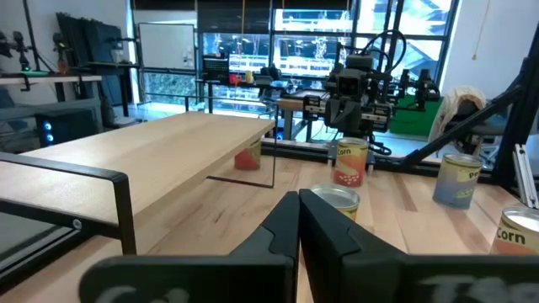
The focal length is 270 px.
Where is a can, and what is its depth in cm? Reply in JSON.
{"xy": [461, 165], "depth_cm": 51.3}
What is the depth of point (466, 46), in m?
3.45
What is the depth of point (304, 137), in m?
3.14
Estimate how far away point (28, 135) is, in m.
2.74
